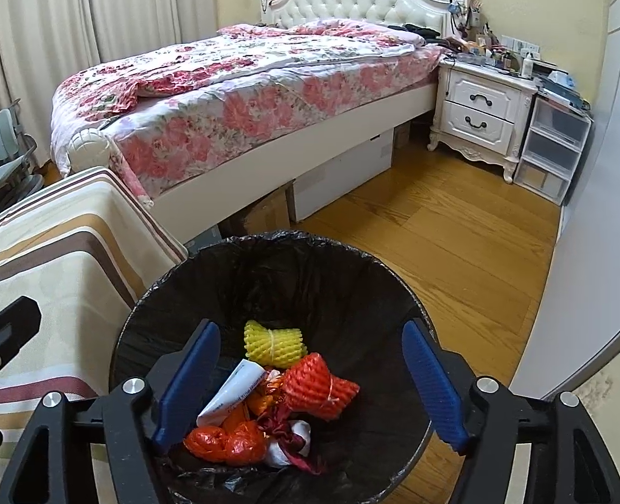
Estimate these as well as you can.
In camera coordinates, the point at (269,429) has a depth of 24.5 centimetres.
The point at (431,120) and the point at (136,21) are 258.6 centimetres apart.
The actual distance between the point at (379,125) and the point at (282,239) is close to 107.5 centimetres.
The photo places the point at (431,120) at a depth of 160.7 centimetres.
Measured from the camera, the point at (379,125) is 119.1 centimetres away.
From where the picture was taken, the point at (124,286) is about 28.2 centimetres away.
